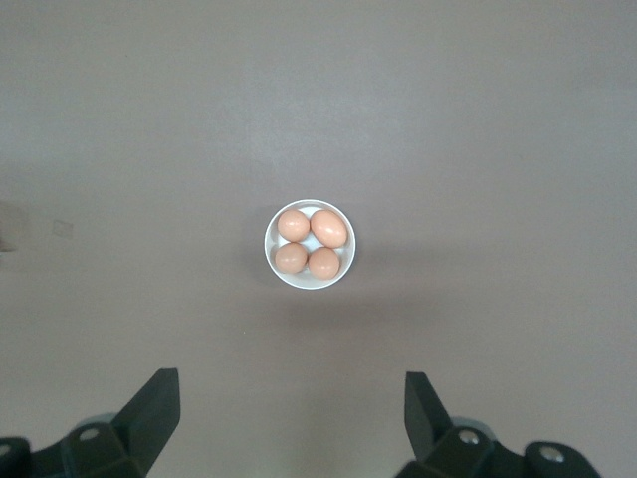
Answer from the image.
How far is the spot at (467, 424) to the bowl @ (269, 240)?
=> 41.7cm.
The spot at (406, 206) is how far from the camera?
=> 54.0cm.
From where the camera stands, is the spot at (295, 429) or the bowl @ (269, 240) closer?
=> The bowl @ (269, 240).
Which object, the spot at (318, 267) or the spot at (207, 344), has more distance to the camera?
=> The spot at (207, 344).
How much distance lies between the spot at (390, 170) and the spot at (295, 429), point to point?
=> 42.2cm.
